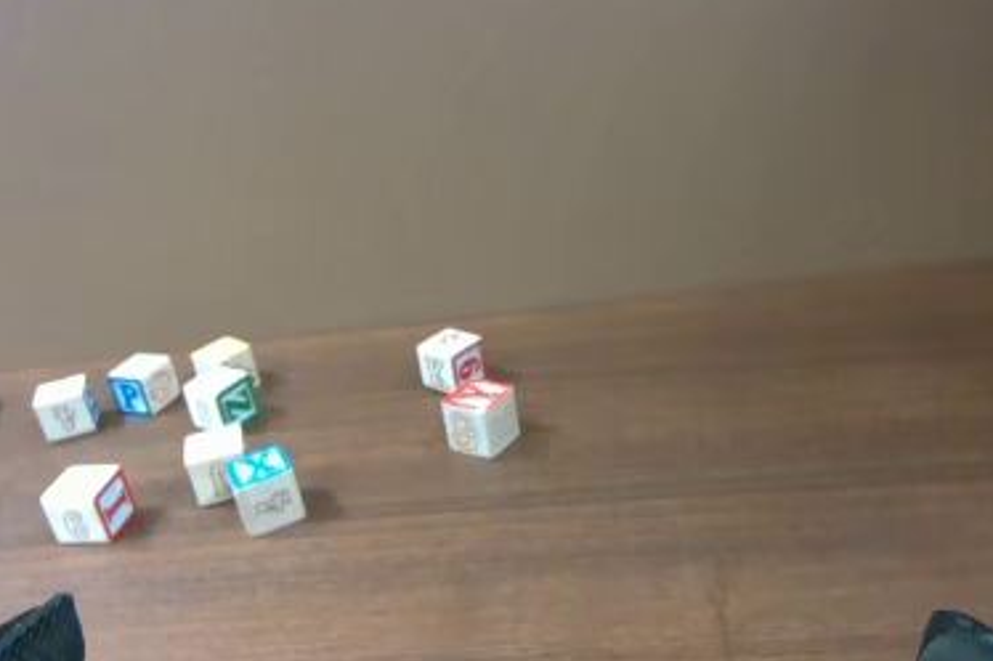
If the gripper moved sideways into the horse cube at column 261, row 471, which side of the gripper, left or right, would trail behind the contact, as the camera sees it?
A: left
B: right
B: right
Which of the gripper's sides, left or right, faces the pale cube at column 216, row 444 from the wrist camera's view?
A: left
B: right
A: left
